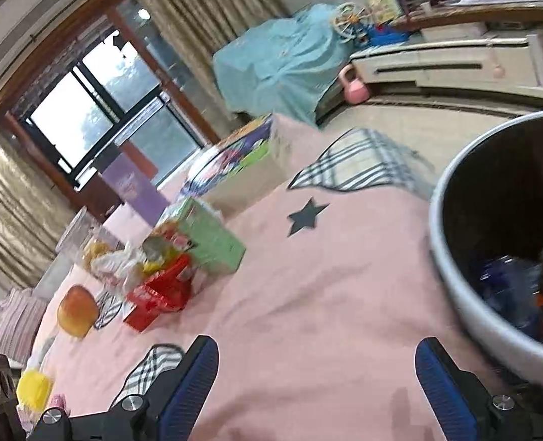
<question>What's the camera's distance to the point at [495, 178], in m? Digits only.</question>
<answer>0.182</answer>
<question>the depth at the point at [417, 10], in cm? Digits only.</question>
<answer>113.0</answer>
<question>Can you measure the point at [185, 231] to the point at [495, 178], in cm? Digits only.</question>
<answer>26.8</answer>
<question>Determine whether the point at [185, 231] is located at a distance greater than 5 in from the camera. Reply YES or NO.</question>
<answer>YES</answer>
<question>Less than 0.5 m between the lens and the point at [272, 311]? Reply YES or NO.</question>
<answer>YES</answer>
